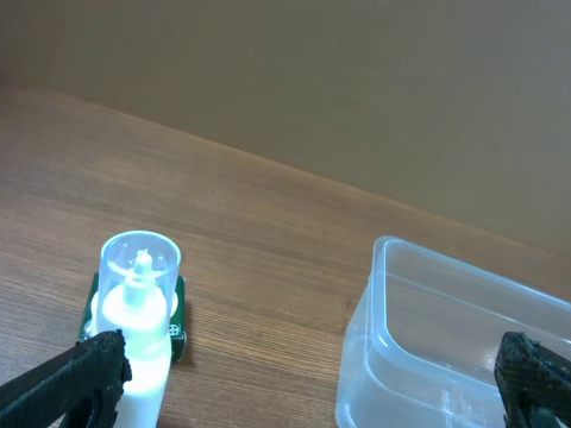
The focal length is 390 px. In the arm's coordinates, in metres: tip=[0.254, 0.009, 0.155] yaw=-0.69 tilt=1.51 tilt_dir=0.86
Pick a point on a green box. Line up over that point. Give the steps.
Green box: pixel (179, 337)
Spot straight below the gripper: below the picture
Offset right in the picture ≈ -0.044 m
Offset up in the picture ≈ 0.118 m
Picture right, in the arm's axes = (cos(yaw), sin(yaw)) = (cos(-0.69), sin(-0.69)) = (0.771, -0.637)
Picture up, in the arm's axes = (-sin(yaw), cos(yaw)) = (0.637, 0.771)
Move = offset right × picture right + offset up × picture up = -0.044 × (0.771, -0.637) + 0.118 × (0.637, 0.771) = (0.041, 0.119) m
New position = tip + move = (0.254, 0.009) + (0.041, 0.119) = (0.295, 0.128) m
Distance to move = √(0.041² + 0.119²) = 0.126 m
Lined up before the move (within 0.02 m)? 0.126 ≥ 0.02, so no
